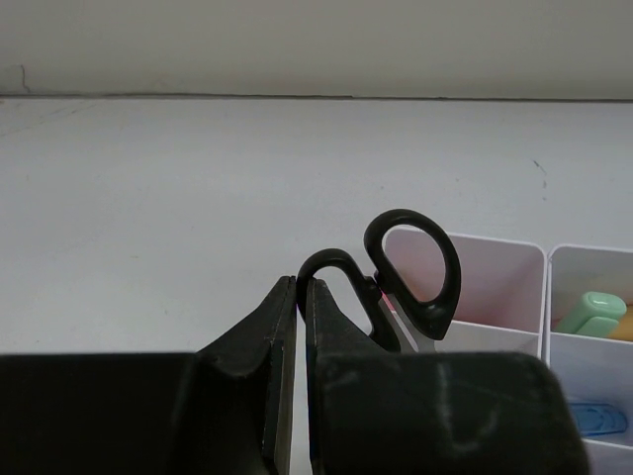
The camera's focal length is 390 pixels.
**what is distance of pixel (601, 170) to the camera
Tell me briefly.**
Estimated at 434mm.

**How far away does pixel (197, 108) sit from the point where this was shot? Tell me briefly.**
Maybe 551mm.

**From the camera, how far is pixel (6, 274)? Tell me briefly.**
Around 406mm.

